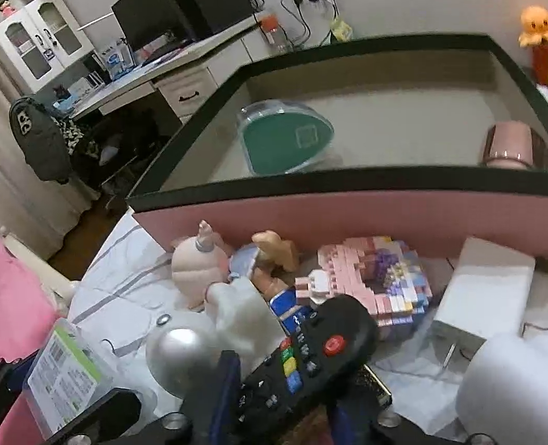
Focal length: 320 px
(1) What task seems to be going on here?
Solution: Sorting tabletop items into a bin
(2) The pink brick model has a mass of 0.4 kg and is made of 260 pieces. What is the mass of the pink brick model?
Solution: The pink brick model has a mass of 0.4 kg.
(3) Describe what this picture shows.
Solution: A close view of a tabletop cluttered with small toys and household items beside a large open bin, with a desk and cabinets in the background.
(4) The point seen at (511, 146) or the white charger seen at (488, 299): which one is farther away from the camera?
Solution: point seen at (511, 146)
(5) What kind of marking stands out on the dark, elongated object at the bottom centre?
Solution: Small coloured buttons or patches
